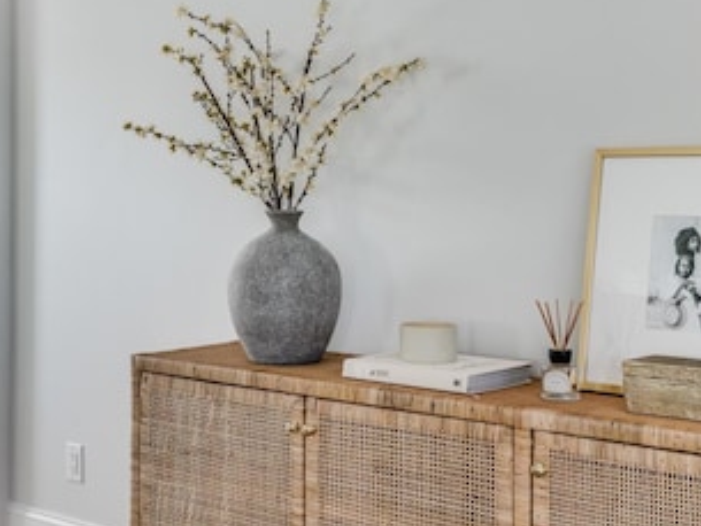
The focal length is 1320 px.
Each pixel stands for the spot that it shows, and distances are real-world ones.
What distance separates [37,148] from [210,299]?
0.83m

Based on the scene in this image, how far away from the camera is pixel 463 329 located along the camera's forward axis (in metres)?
3.01

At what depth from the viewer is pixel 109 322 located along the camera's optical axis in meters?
3.76

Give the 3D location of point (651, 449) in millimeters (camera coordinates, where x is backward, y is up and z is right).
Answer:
(-2293, -308, 497)

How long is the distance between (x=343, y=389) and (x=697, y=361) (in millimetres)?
673

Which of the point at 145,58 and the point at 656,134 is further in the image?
the point at 145,58

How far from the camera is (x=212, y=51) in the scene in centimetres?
348

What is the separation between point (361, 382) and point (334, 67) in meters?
0.86

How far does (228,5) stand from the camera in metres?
3.42

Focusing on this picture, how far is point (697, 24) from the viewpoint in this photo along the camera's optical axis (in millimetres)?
2627

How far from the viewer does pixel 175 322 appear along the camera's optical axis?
3606mm

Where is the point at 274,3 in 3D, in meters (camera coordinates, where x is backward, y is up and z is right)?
(-3.32, 0.66, -0.19)

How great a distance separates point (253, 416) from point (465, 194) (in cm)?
68

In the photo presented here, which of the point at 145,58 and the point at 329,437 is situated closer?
the point at 329,437

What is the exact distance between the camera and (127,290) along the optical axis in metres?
3.71

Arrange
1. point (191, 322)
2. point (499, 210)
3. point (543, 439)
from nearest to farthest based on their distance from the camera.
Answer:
point (543, 439) → point (499, 210) → point (191, 322)

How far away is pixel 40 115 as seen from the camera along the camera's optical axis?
391cm

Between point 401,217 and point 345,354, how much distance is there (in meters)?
0.36

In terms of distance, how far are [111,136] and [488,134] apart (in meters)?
1.26

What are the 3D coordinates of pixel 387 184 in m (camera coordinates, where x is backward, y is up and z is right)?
(-3.11, 0.18, 0.08)

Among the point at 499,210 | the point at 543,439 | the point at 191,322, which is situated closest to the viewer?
the point at 543,439

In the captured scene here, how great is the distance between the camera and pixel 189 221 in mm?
3542

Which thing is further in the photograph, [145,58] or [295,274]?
[145,58]
